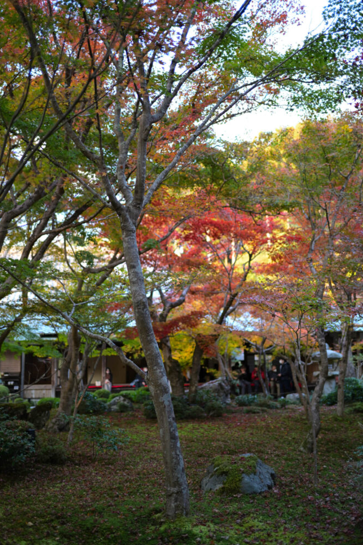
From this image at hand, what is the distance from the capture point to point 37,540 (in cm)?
505

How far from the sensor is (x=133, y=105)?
8.51 meters

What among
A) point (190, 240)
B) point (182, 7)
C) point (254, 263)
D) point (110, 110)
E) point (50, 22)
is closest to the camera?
point (50, 22)

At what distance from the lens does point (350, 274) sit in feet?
37.0

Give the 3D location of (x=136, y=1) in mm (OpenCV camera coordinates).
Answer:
(-475, -2839, 4841)

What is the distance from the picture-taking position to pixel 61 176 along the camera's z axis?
8567mm

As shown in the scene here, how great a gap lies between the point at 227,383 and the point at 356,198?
8.93 meters

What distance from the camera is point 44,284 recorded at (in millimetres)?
11949

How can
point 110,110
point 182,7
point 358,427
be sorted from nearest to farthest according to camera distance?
point 182,7 → point 110,110 → point 358,427

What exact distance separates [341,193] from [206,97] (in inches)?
141

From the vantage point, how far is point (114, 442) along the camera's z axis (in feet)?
28.7

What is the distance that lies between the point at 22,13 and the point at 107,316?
667 centimetres

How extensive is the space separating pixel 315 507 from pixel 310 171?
751cm

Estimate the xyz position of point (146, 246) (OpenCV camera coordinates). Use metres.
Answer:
(-0.71, -0.54, 9.44)

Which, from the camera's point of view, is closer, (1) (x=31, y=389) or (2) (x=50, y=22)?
(2) (x=50, y=22)

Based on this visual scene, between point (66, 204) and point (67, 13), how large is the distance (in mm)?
5771

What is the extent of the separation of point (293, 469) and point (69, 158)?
628 centimetres

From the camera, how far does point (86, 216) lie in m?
11.6

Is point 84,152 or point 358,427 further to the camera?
point 358,427

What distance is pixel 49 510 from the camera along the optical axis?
604cm

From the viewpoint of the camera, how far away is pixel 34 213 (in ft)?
34.8

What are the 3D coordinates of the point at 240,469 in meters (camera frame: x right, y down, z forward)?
(0.86, 2.87, 6.76)
